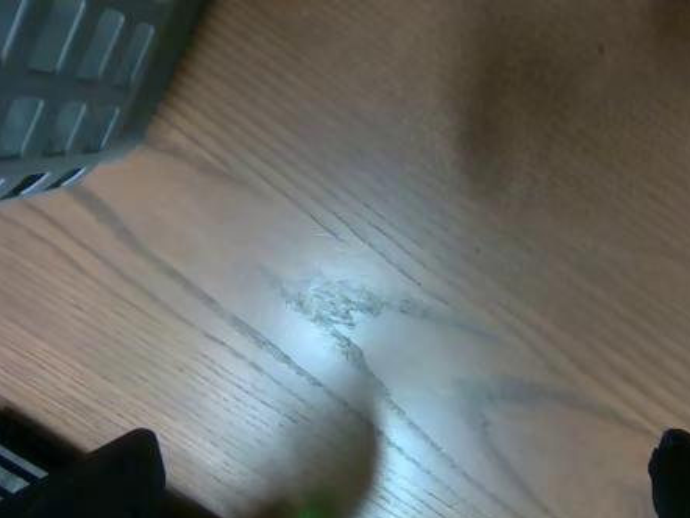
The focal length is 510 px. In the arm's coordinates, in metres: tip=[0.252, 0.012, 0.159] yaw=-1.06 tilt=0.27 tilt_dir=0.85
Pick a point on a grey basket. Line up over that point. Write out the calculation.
Grey basket: at (35, 75)
Where the gripper would land: (430, 283)
Offset right in the image ≈ -0.122 m
Offset up in the image ≈ 0.082 m
Image right, in the arm's axes = (cos(yaw), sin(yaw)) = (cos(-1.06), sin(-1.06)) = (0.489, -0.872)
Image up, in the arm's axes = (-sin(yaw), cos(yaw)) = (0.872, 0.489)
Move = offset right · image right + offset up · image up = -0.122 · (0.489, -0.872) + 0.082 · (0.872, 0.489) = (0.012, 0.146) m
Goal = tip + move = (0.252, 0.012) + (0.012, 0.146) = (0.264, 0.158) m
Distance to move = √(0.012² + 0.146²) = 0.146 m
Lined up to begin with (within 0.02 m)? 0.146 ≥ 0.02, so no
